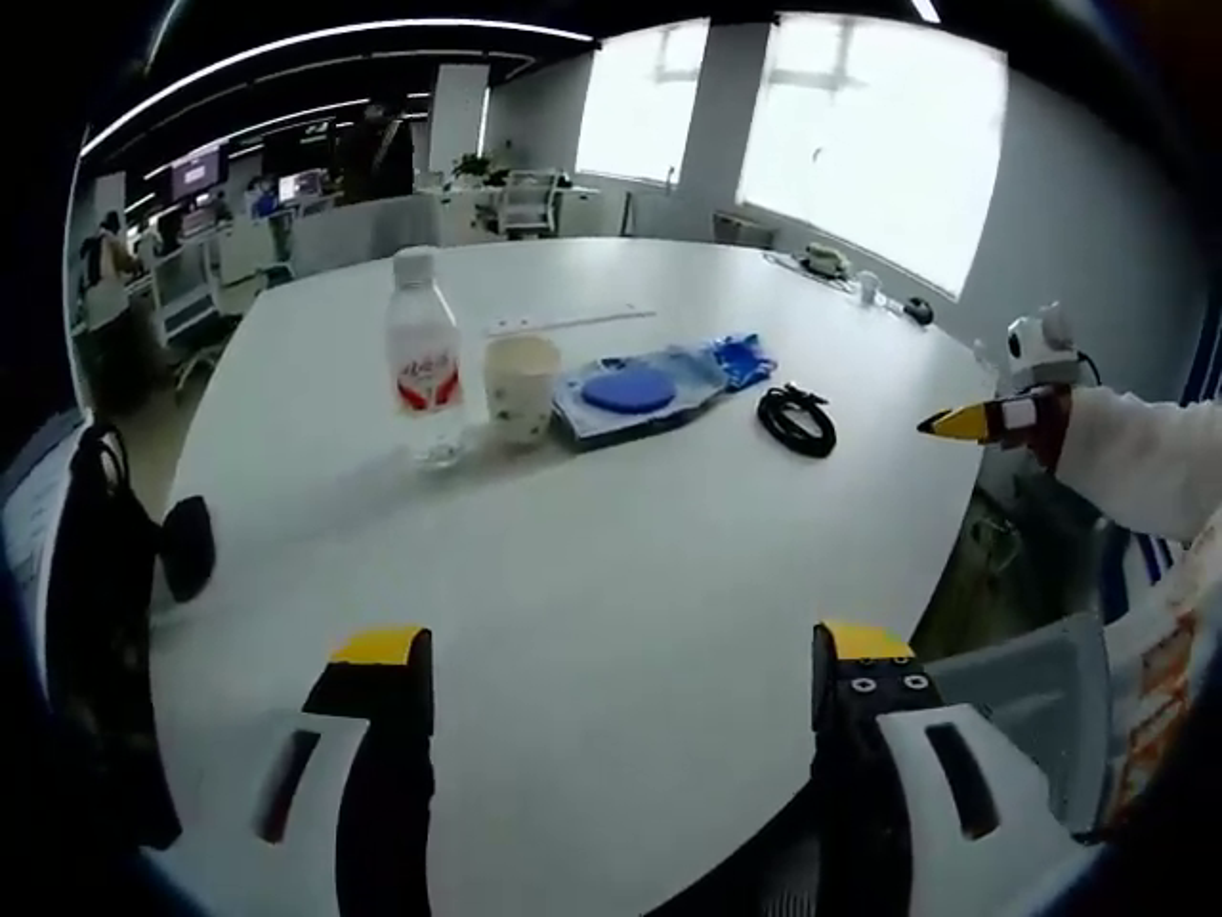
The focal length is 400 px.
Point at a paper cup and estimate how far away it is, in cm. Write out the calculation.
Position in the image: (520, 388)
Opposite edges: (485, 387), (552, 387)
Apparent size = 552 - 485 = 67 px
Actual size ~ 5.6 cm
Depth = focal length * actual size / apparent size = 400 * 5.6 / 67 = 33.4 cm
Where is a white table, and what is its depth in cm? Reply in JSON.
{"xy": [631, 574], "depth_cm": 27.1}
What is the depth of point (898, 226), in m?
1.692
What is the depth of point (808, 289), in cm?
112.1
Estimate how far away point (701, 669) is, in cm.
22.1
